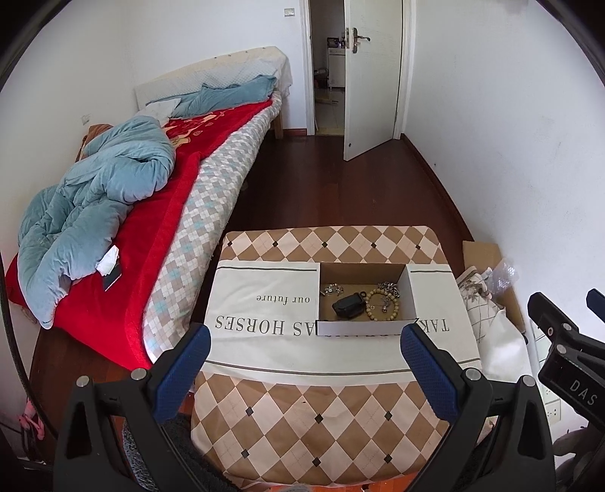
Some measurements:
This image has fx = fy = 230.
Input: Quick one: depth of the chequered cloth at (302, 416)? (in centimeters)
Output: 32.4 cm.
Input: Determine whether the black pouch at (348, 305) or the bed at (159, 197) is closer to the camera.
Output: The black pouch.
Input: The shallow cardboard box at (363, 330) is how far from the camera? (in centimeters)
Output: 39.0 cm.
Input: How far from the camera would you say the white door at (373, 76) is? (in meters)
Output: 1.278 m.
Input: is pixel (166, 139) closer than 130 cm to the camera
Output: Yes.
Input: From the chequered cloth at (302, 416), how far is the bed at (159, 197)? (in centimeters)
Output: 75.6 cm.
